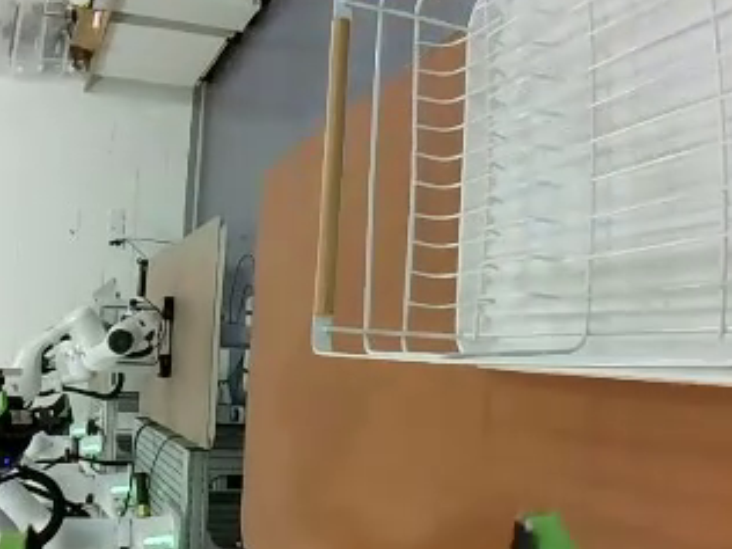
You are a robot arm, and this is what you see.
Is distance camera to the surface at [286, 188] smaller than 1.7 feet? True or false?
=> false
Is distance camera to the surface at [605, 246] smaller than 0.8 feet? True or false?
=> false
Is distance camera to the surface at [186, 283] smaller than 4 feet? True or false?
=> false
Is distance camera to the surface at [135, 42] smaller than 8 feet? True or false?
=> false
